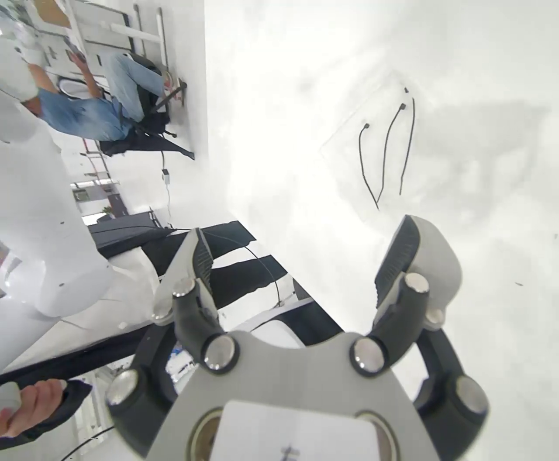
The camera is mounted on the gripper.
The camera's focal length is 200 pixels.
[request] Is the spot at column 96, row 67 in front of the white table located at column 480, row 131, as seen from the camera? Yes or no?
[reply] No.
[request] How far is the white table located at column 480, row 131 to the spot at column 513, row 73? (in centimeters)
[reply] 3.7cm.
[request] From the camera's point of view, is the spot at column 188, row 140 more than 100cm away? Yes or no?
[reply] Yes.
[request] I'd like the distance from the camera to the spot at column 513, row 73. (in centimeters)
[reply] 13.0cm.
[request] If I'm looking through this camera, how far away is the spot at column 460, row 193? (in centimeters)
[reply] 16.6cm.
